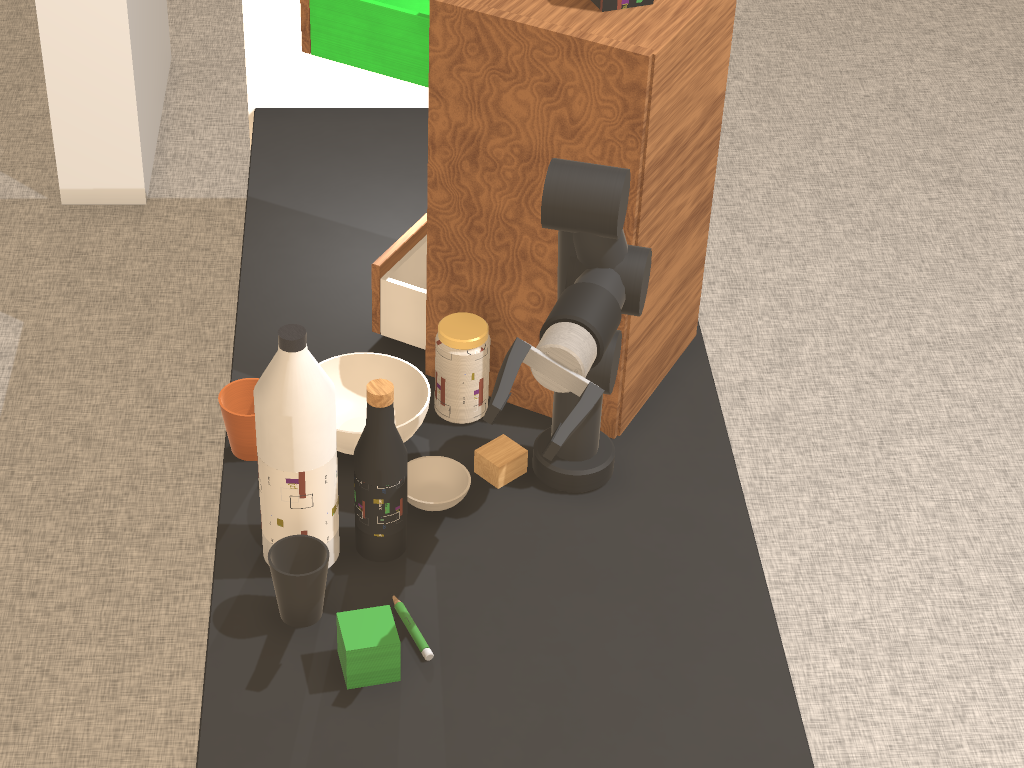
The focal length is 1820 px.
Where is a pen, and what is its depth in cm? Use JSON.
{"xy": [413, 629], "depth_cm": 200.2}
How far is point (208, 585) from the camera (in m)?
3.023
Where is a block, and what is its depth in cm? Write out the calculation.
Location: (500, 461)
Edges: (478, 474), (523, 448)
Apparent size = √((523 − 478)² + (474 − 448)²) = 52 px
True size ≈ 6.3 cm
Depth = focal length × true size ÷ apparent size = 1820 × 6.3 ÷ 52 = 220.5 cm
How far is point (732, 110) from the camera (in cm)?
439.7
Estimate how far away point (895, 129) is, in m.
4.352
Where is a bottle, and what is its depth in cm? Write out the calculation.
Location: (380, 479)
Edges: (354, 470), (406, 470)
Apparent size = 406 − 354 = 52 px
True size ≈ 5.8 cm
Depth = focal length × true size ÷ apparent size = 1820 × 5.8 ÷ 52 = 203.0 cm
